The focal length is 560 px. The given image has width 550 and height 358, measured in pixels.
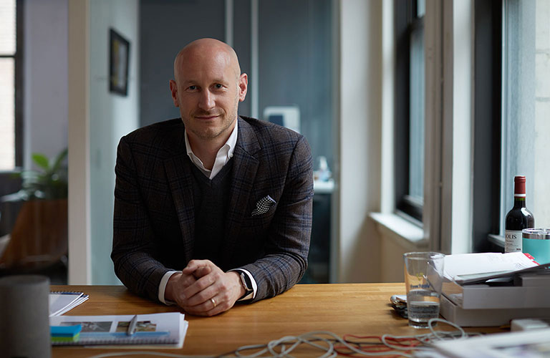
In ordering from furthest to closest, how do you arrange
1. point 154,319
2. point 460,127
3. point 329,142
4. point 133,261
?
point 329,142 → point 460,127 → point 133,261 → point 154,319

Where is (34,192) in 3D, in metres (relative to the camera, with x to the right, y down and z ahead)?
(-1.52, 0.08, 3.52)

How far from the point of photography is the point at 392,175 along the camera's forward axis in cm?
340

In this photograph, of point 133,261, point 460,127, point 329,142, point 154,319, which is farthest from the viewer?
point 329,142

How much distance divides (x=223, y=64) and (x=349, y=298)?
0.78 m

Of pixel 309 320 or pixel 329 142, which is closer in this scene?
pixel 309 320

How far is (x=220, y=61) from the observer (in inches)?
65.9

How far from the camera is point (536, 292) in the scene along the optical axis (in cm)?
120

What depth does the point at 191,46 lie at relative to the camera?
1.68 metres

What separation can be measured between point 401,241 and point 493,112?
881 mm

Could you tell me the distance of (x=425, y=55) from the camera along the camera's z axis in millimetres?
2500

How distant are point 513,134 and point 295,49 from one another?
202cm

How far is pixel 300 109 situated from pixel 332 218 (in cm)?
79

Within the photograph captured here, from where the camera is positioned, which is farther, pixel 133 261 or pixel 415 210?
pixel 415 210

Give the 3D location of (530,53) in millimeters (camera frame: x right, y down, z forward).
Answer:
(886, -436, 1935)

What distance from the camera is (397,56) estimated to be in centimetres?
333

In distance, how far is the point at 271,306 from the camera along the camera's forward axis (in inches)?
53.9

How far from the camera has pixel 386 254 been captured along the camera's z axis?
10.7 ft

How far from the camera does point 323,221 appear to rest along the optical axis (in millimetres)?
3885

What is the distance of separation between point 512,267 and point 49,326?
99 centimetres

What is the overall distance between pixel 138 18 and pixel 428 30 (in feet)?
6.87

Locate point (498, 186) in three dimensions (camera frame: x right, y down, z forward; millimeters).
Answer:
(875, 29, 2180)

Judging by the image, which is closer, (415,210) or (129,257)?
(129,257)
